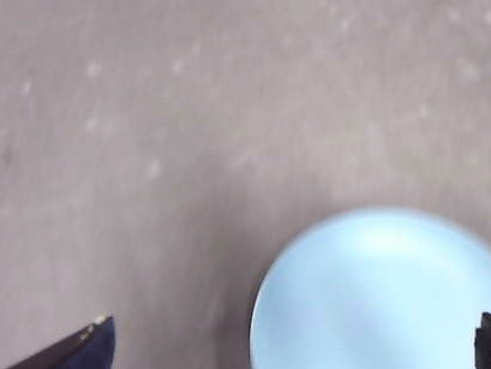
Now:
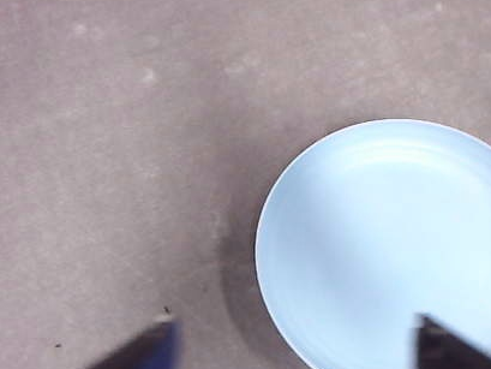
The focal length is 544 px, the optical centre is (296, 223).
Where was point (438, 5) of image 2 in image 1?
[423, 109]
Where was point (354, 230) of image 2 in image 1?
[346, 317]
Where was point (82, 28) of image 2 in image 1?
[93, 124]
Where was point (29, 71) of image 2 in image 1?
[42, 162]
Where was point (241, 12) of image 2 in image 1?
[243, 112]
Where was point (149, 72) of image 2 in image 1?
[155, 165]
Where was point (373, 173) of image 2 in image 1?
[365, 262]
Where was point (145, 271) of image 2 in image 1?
[142, 355]
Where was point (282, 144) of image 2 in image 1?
[278, 233]
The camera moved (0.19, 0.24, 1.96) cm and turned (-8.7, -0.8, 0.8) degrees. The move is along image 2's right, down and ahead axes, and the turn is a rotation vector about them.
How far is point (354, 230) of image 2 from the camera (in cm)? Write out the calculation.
Match in image 1: (346, 317)
Lens distortion: small
Without the rotation = (346, 317) rotated by (8.7, 0.8, -0.8) degrees = (354, 233)
Disparity in y = 233 - 230 = 3 px, too small to triangulate
Depth ≈ 39.1 cm
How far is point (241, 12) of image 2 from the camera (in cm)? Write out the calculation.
Match in image 1: (243, 112)
Lens distortion: small
Without the rotation = (243, 112) rotated by (8.7, 0.8, -0.8) degrees = (246, 23)
Disparity in y = 23 - 12 = 11 px
Pixels from centre = 23 - 223 = -200 px
Depth = (focal length · move down - pixels from centre · move ahead) / disparity = (544 · 0.24 - (-200) · 1.96) / 11 = (130.56 - (-392)) / 11 = 522.56 / 11 = 47.5 cm
